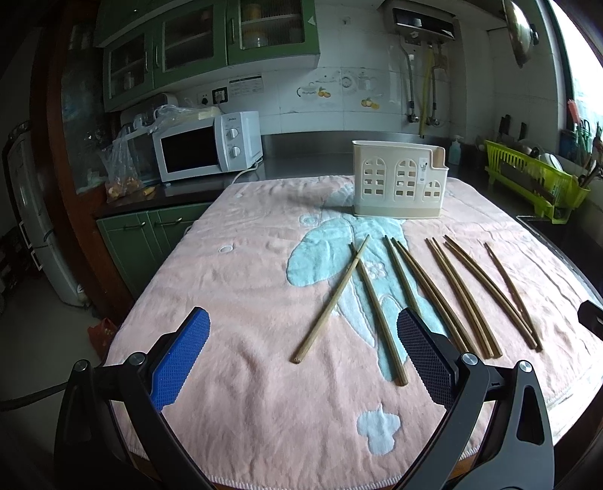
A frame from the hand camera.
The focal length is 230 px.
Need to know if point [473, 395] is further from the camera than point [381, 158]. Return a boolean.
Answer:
False
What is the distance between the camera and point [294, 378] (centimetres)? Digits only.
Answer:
18.5
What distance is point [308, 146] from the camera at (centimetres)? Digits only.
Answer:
114.3
